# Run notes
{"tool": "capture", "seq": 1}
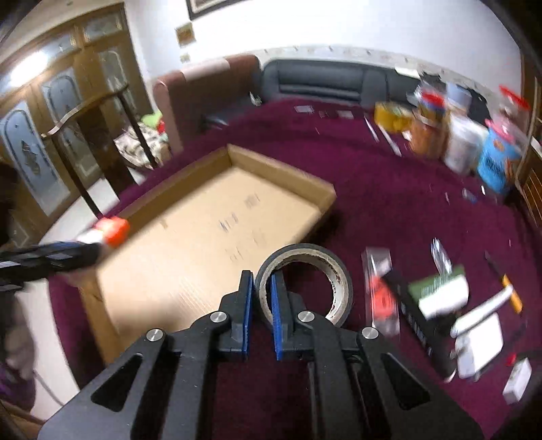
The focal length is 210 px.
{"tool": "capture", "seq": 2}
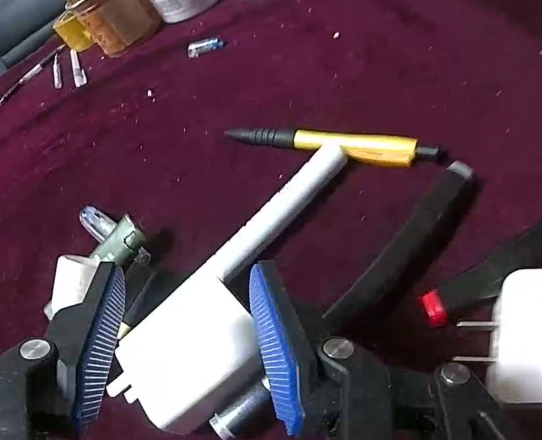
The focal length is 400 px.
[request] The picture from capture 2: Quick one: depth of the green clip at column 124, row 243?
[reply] 20.2 centimetres
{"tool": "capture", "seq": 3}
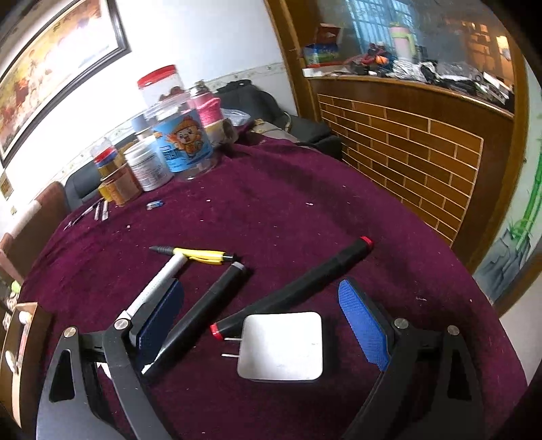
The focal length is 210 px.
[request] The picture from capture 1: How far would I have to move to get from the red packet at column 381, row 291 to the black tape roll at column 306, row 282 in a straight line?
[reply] 7.4 centimetres
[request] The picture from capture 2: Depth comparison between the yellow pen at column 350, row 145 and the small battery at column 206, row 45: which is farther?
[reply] The small battery
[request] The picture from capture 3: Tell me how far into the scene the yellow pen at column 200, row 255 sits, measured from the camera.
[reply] 20.6 centimetres
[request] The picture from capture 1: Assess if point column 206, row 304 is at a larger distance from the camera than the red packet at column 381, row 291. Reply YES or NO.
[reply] YES
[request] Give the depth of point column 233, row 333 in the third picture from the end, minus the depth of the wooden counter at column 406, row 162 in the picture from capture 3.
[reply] -54.7 centimetres
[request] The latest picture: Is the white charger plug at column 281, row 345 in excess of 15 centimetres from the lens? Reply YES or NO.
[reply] NO
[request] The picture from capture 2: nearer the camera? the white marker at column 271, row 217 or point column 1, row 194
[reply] The white marker at column 271, row 217
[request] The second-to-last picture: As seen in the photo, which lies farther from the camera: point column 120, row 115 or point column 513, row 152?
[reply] Point column 120, row 115
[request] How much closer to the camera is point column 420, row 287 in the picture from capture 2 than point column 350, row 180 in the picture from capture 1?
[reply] 13.3 centimetres
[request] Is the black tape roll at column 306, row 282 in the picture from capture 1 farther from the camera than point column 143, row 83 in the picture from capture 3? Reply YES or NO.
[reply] NO
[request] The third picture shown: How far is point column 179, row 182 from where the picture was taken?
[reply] 38.4 centimetres
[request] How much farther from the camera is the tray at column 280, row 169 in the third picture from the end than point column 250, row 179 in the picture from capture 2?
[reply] 4.4 centimetres
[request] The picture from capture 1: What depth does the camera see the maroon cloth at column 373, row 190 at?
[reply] 26.7 centimetres
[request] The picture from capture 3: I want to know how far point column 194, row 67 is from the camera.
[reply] 119.1 centimetres
